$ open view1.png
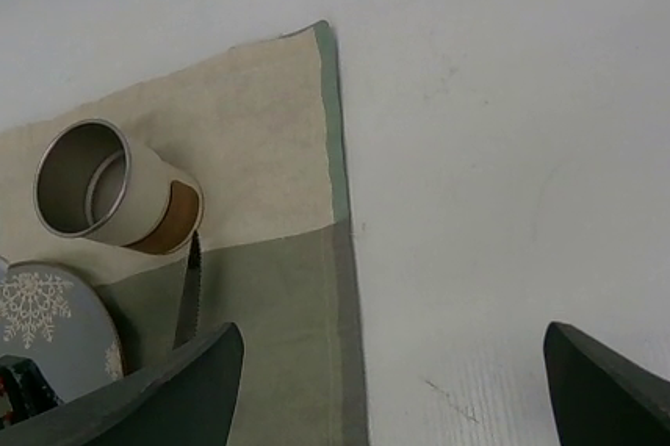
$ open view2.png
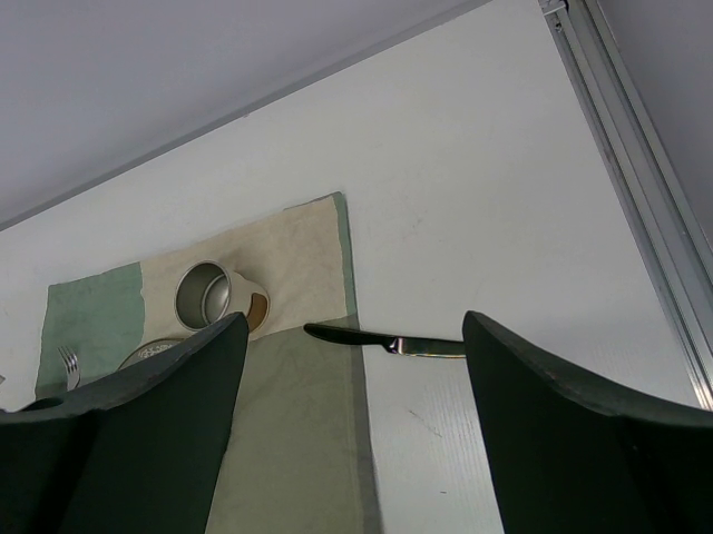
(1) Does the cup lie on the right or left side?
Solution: Left
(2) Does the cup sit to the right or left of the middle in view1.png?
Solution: Left
